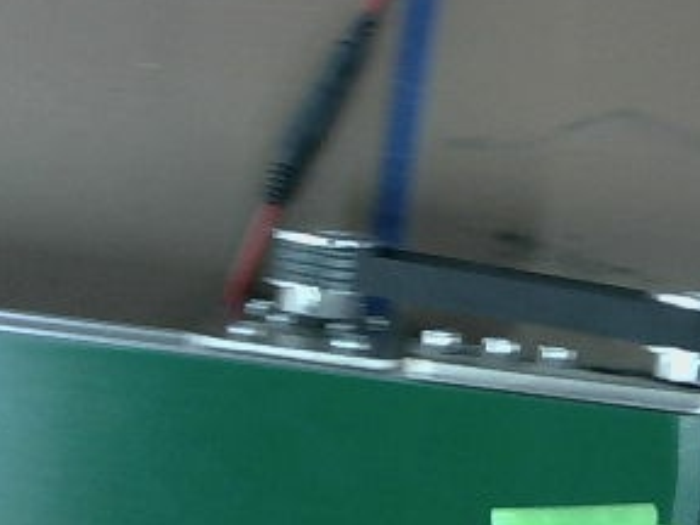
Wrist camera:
[request] Is point 652,302 or is point 23,83 the farther one from the camera?
[reply] Point 23,83
[request] How far away does point 521,487 sit from the point where this was shot, in cm?
[reply] 26.1 centimeters
[request] Of point 130,13 and point 348,475, which is a longer way from the camera?
[reply] Point 130,13
[request] Give me the range from the camera to point 686,487. Measure in cm.
[reply] 26.0 centimeters
[request] Tell me the distance between point 23,83 and point 652,302. Measure in cm.
[reply] 18.4 centimeters
[request] What depth does the camera see point 329,159 at, in cm?
[reply] 32.4 centimeters
